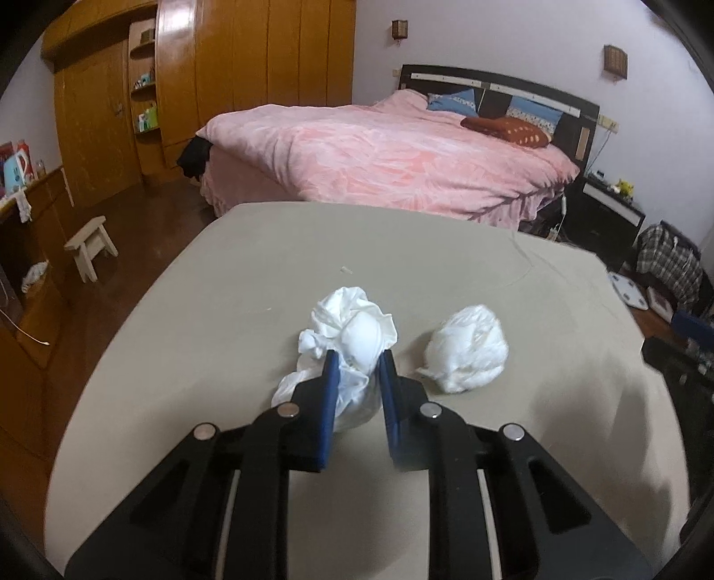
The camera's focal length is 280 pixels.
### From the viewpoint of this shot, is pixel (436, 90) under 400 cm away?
Yes

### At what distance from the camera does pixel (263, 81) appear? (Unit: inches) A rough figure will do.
Depth: 84 in.

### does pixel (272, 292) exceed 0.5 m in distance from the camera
No

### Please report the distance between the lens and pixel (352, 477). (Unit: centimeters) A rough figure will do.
12 cm or so.

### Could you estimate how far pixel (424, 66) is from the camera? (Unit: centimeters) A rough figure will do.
Looks like 195 cm.

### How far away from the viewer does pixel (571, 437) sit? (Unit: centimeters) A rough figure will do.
It's about 13 cm away.

